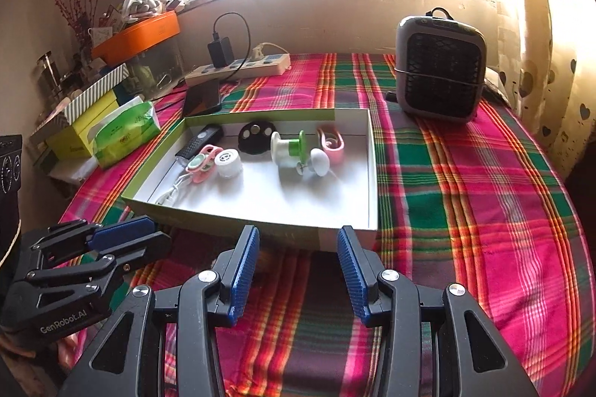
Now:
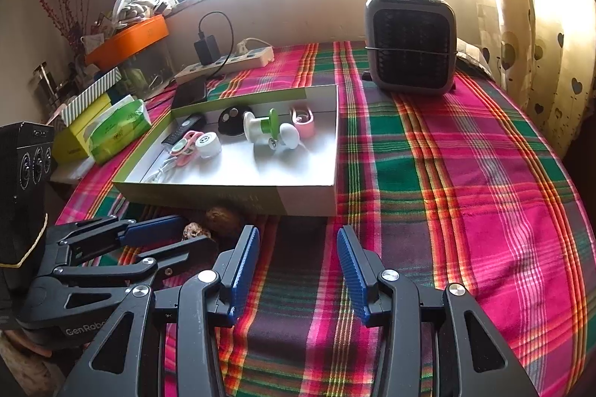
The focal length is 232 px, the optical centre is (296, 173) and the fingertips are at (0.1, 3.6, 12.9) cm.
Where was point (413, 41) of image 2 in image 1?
[443, 68]
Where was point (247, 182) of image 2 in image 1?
[280, 217]
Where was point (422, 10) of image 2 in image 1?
[456, 38]
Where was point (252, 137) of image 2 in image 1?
[277, 159]
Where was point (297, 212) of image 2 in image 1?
[330, 248]
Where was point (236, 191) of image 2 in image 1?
[271, 227]
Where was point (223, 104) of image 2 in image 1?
[243, 118]
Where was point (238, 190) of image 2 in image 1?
[273, 227]
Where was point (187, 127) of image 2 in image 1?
[204, 140]
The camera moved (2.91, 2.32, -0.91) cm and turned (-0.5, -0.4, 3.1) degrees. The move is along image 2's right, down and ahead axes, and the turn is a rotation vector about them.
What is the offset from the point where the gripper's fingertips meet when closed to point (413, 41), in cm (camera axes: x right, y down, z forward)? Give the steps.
Same point in image 1: (443, 68)
Lens distortion: too large to triangulate
Depth ~ 21.3 cm
Right of the camera ~ 13.7 cm
Down from the camera ~ -15.5 cm
From the fingertips = (right, down, depth) - fingertips = (13.7, -15.5, 21.3) - (0.1, 3.6, 12.9) = (13.6, -19.1, 8.4) cm
Would closing now pinch that exact spot? no
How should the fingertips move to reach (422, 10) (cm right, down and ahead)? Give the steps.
Same point in image 1: (456, 38)
Lens distortion: too large to triangulate
Depth ~ 18.3 cm
Right of the camera ~ 14.2 cm
Down from the camera ~ -18.4 cm
From the fingertips = (right, down, depth) - fingertips = (14.2, -18.4, 18.3) - (0.1, 3.6, 12.9) = (14.1, -22.0, 5.4) cm
Would closing now pinch that exact spot? no
